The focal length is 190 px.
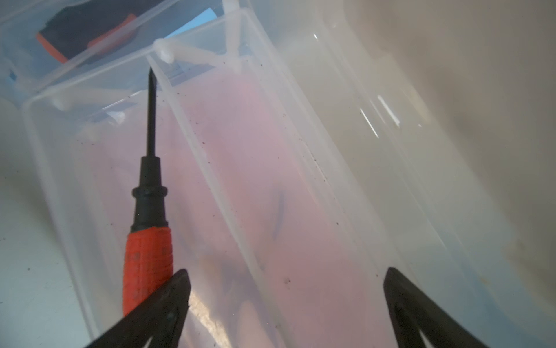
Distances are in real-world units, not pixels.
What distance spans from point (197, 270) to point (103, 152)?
0.158 metres

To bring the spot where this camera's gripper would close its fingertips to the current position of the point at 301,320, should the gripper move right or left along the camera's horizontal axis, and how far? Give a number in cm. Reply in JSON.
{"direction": "right", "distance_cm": 2.3}

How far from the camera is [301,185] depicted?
235 mm

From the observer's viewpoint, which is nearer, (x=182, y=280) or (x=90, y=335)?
(x=182, y=280)

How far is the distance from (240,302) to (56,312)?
16.8 centimetres

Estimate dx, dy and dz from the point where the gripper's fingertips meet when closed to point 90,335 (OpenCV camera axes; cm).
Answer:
(-17.5, 9.0, 8.4)

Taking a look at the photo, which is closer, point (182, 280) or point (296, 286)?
point (182, 280)

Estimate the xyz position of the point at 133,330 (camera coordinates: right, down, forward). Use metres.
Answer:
(-0.047, 0.048, 0.063)

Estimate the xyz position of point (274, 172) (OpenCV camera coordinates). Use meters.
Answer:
(-0.006, 0.001, 0.234)

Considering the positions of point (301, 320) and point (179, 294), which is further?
point (301, 320)

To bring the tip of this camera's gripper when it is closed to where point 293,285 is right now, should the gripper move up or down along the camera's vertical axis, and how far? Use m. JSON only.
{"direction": "down", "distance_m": 0.064}

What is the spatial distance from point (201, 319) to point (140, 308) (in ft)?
0.511

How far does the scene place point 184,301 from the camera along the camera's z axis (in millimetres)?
93

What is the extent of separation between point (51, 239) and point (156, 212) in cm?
19.6

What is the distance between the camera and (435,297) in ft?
0.727

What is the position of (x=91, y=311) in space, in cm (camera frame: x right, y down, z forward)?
(-17.7, 12.3, 18.4)

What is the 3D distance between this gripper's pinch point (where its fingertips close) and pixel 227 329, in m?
0.148

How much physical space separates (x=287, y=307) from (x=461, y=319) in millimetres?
194

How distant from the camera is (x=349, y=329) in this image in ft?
0.678

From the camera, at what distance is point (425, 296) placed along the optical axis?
0.077 meters

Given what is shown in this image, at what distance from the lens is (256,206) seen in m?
0.224

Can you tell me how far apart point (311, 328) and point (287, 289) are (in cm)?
4.3

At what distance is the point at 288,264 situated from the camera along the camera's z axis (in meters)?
0.214

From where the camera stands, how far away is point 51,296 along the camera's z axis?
18.3 cm

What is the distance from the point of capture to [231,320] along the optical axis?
19.7cm
